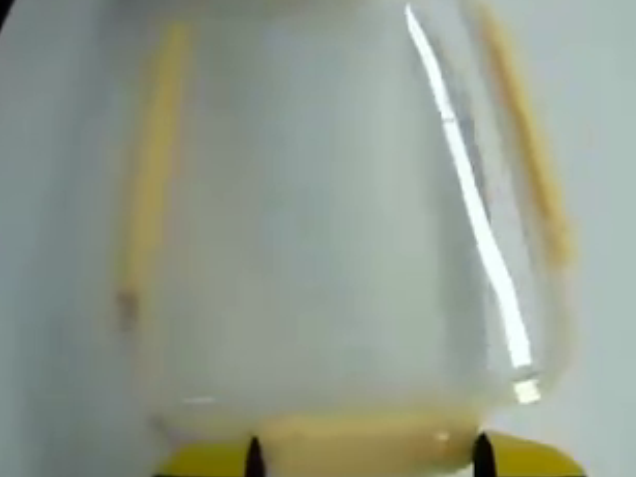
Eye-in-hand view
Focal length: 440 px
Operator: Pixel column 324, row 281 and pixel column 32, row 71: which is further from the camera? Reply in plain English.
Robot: Pixel column 32, row 71 lies farther out.
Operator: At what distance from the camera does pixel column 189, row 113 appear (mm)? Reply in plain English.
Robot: 192 millimeters, roughly.
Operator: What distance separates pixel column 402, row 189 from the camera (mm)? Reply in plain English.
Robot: 179 millimeters, roughly.
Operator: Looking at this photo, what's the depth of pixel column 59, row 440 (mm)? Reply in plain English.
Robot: Depth: 149 millimeters.
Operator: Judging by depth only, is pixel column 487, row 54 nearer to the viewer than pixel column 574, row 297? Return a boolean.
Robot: false
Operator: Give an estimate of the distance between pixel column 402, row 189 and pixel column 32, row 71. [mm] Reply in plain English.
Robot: approx 225 millimeters
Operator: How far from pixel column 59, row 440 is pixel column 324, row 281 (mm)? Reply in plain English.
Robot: It comes to 136 millimeters.
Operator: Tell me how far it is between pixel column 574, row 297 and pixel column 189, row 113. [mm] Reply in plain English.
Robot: Roughly 192 millimeters.
